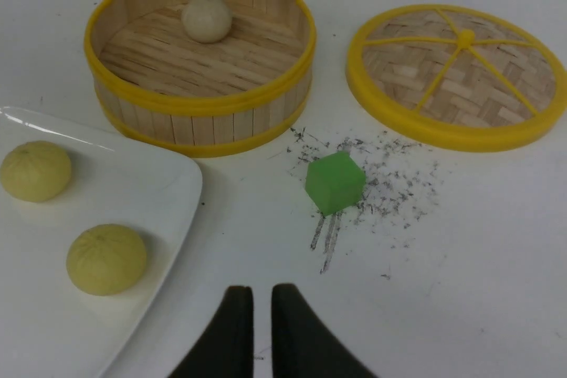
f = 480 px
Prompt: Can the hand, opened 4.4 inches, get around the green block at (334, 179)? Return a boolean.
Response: True

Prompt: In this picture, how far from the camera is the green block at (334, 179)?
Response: 15.0 inches.

